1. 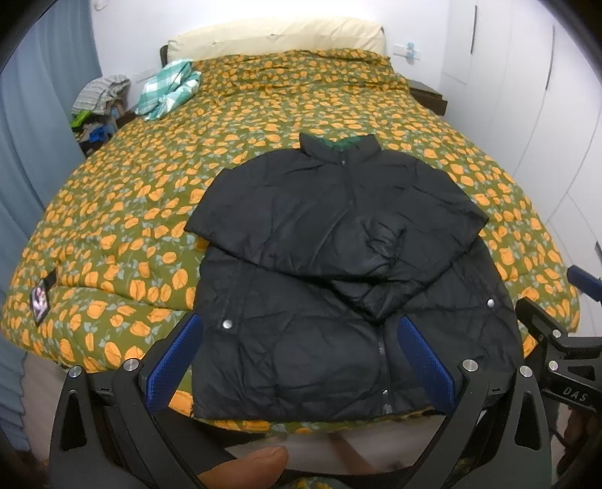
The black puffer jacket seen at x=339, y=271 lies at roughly 27.3cm from the camera.
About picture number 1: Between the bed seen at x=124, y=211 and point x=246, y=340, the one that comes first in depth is point x=246, y=340.
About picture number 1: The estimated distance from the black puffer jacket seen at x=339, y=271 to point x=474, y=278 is 23.1cm.
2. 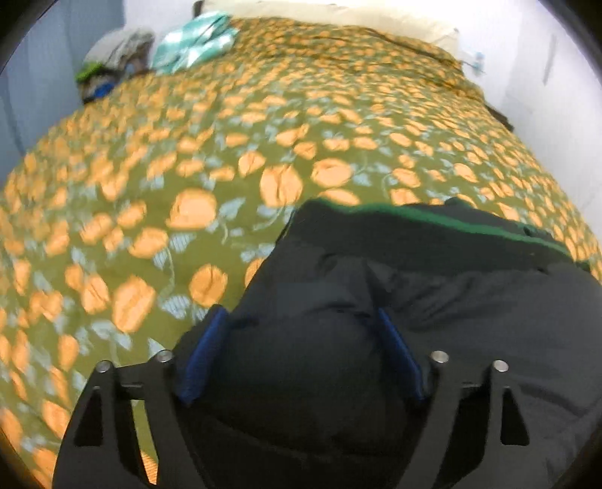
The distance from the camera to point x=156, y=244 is 15.3cm.
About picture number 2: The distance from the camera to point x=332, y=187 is 20.4cm.
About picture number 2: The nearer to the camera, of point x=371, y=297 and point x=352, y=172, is point x=371, y=297.
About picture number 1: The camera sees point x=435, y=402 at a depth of 6.3cm.
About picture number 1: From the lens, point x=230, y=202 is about 41.1cm away.
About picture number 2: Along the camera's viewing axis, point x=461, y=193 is 23.7cm out.
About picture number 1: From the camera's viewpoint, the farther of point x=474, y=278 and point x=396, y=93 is point x=396, y=93.
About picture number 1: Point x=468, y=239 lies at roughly 31.9cm from the camera.
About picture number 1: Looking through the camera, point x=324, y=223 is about 33.7cm away.
